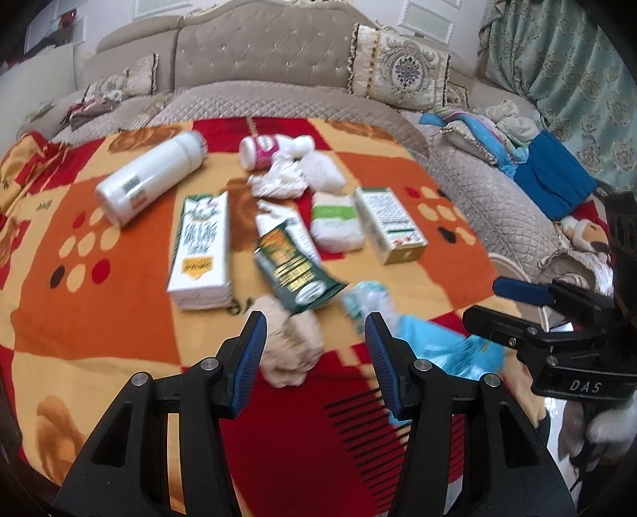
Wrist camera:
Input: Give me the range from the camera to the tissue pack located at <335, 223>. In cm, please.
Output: 25.7
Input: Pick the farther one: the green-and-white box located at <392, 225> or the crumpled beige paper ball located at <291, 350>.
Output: green-and-white box
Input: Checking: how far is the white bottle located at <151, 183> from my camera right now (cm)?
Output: 23.5
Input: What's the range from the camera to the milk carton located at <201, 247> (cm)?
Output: 18.7
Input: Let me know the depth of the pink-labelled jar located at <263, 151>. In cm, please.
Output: 30.2
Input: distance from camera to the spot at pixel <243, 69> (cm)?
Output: 107.6
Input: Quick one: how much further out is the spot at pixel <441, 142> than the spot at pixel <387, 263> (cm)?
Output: 78.4
